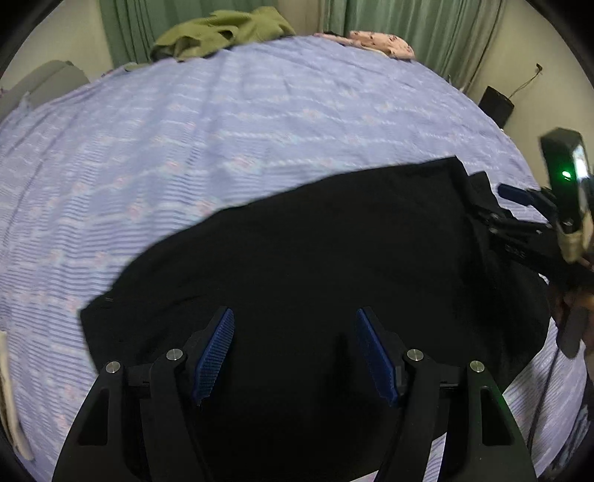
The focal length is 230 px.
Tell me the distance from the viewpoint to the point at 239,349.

Approximately 13.5 centimeters

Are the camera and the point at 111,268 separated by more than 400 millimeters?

Nope

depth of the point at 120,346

Approximately 12.6 centimeters

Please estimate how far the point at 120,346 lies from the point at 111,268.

Approximately 8.5 centimeters

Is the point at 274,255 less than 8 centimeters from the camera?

Nope

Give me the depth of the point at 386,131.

Approximately 27.8 centimeters

